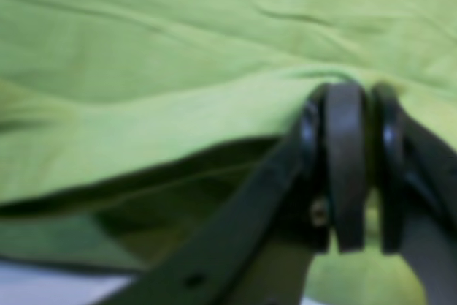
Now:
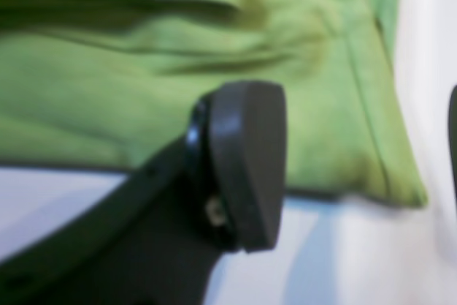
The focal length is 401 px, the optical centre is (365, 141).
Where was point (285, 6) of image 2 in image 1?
hidden
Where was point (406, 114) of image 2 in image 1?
out of view
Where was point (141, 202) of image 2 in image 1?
on the gripper
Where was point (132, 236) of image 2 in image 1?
on the gripper
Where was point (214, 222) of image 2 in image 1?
on the gripper
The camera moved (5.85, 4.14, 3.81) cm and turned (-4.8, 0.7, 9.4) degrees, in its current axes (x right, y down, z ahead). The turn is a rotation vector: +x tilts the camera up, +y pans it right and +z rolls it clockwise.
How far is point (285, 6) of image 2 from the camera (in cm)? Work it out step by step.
In image 1: hidden, so can't triangulate
Depth by eye ≈ 16.6 cm
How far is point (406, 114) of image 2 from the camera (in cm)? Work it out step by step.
In image 1: out of view, so can't triangulate
Depth by eye ≈ 18.1 cm
